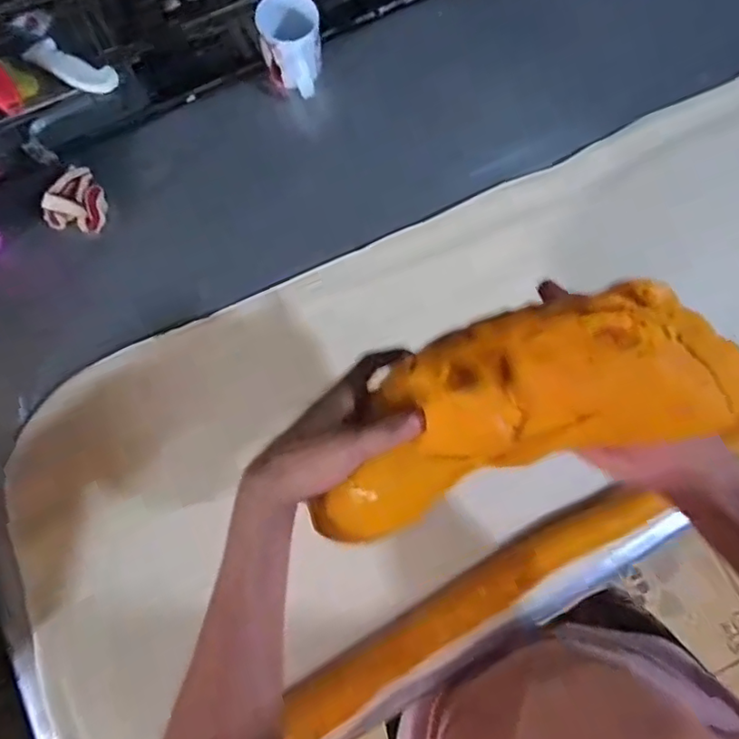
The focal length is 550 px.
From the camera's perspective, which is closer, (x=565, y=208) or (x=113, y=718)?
(x=113, y=718)

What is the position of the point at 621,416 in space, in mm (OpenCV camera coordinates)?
(160, 28, 357)

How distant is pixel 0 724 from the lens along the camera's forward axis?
0.75m

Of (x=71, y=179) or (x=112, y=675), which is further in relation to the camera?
(x=71, y=179)

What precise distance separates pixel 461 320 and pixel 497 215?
174 millimetres

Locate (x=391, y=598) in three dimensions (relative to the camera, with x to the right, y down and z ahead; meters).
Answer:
(0.025, 0.257, 0.659)

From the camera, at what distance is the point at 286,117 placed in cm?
80.9

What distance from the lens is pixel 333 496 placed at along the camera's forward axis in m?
0.42

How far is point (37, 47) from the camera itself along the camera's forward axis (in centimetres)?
63.6

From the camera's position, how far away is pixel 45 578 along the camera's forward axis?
614 millimetres

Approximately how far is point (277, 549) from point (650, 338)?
0.944 feet

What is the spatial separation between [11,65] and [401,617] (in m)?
0.82

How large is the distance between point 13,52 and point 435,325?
0.70 m

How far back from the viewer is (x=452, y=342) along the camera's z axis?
1.360ft

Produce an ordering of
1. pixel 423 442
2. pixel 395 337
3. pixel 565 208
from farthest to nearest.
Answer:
pixel 565 208 → pixel 395 337 → pixel 423 442

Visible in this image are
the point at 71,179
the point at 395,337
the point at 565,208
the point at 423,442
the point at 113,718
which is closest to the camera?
the point at 423,442

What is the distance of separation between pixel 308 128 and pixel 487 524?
0.61 metres

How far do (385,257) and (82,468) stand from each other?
500mm

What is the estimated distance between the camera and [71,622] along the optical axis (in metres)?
0.62

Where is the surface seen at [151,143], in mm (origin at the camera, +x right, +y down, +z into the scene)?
(-330, -344, 798)

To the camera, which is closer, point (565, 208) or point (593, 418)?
point (593, 418)

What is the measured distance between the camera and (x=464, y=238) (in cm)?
83.4

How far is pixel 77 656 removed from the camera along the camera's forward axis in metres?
0.61
